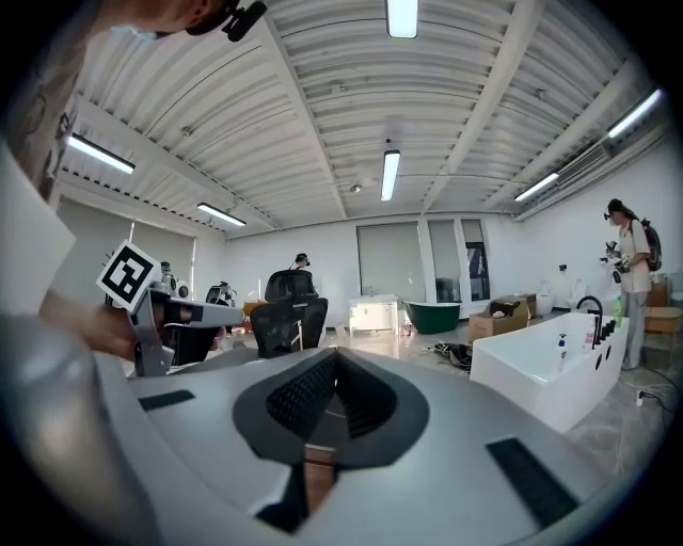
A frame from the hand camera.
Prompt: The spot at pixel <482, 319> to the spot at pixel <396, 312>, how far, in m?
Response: I get 1.545 m.

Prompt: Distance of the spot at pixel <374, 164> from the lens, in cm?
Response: Somewhere near 222.5 cm.

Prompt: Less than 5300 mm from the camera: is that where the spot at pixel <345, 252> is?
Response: Yes.

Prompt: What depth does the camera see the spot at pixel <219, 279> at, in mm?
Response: I'd estimate 4203 mm.

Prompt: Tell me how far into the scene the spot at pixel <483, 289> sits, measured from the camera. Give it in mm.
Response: Its depth is about 3426 mm.

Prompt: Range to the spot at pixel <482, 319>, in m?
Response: About 1.860 m from the camera.

